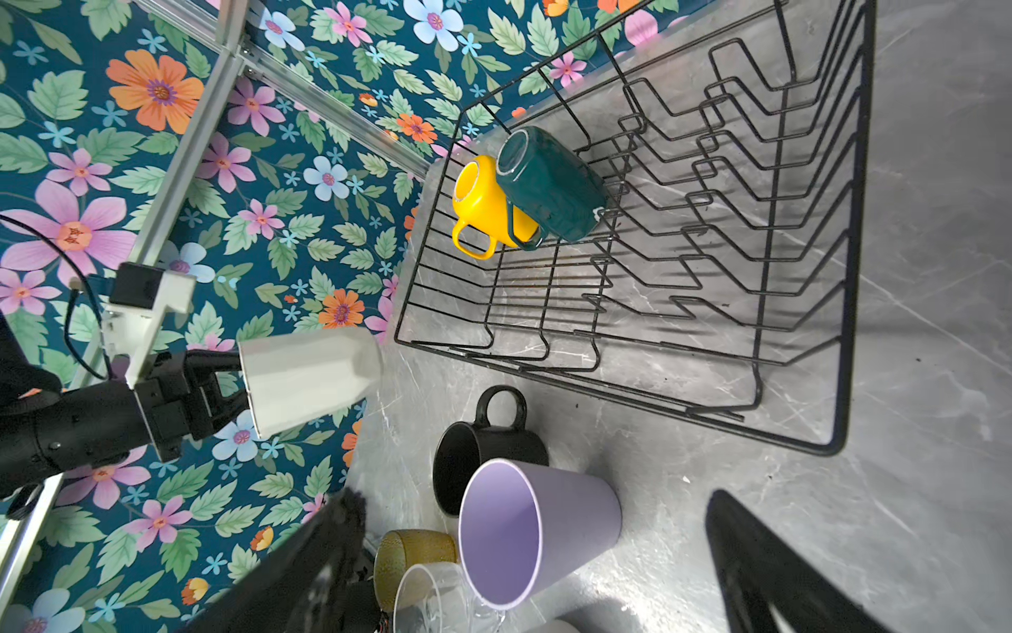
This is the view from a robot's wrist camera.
the teal mug at (550, 183) est. width	10.1 cm
camera range to the yellow cup at (409, 548)	39.8 cm
nearer of the yellow mug at (479, 196) and the lilac tumbler at (511, 555)	The lilac tumbler
